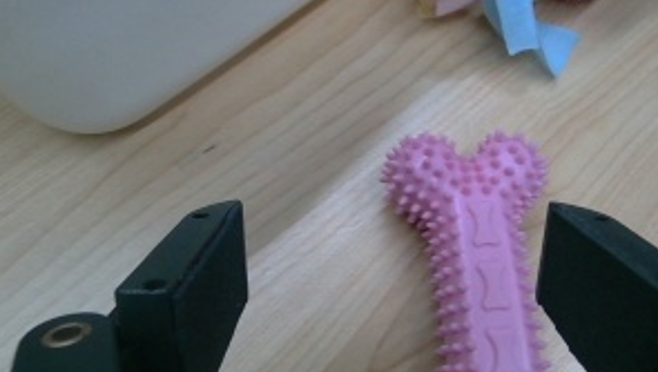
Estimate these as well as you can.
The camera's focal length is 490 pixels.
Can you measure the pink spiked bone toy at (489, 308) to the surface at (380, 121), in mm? 94 millimeters
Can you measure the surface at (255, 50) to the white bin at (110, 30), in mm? 78 millimeters
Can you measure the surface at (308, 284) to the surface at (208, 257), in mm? 97 millimeters
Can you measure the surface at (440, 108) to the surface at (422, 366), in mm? 107 millimeters
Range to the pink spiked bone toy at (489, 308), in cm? 14.1 centimeters
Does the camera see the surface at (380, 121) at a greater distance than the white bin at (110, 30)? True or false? true
